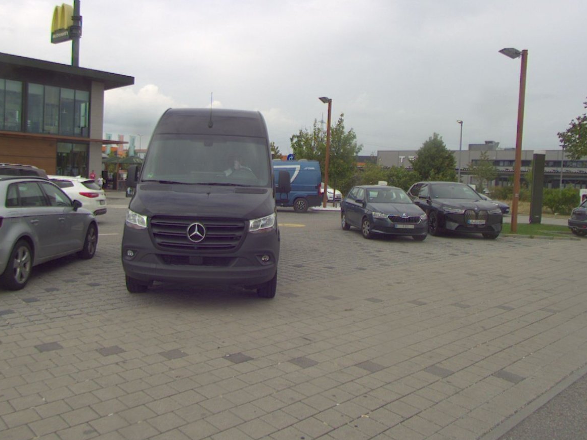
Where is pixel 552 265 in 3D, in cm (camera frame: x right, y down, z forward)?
(514, 87, 1074)

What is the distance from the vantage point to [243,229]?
5757 mm

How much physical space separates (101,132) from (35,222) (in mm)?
36593

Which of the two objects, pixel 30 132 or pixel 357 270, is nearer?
pixel 357 270

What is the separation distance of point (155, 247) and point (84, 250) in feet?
12.1

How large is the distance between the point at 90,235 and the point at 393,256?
19.7 feet

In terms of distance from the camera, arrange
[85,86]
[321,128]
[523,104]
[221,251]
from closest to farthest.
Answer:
[221,251] < [523,104] < [321,128] < [85,86]

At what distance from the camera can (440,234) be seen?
52.1 ft

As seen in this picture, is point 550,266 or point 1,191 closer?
point 1,191

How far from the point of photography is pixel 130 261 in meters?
5.74

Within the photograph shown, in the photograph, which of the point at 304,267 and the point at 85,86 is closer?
the point at 304,267

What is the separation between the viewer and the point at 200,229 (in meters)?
5.66

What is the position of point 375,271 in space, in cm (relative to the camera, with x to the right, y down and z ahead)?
(138, 83, 887)

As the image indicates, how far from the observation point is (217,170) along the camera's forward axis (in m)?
7.79

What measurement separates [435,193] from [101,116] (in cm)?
3127

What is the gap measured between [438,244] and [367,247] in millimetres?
2129

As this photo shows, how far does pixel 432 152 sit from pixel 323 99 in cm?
1792

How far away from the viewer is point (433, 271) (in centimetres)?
914

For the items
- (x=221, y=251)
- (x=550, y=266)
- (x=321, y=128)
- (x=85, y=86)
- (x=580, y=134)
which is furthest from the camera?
(x=85, y=86)

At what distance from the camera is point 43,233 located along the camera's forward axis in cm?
674

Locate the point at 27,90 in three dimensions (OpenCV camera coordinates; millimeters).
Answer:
(-20062, -9362, 35505)

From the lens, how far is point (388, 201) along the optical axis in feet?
47.1

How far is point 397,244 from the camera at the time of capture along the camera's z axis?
1282cm
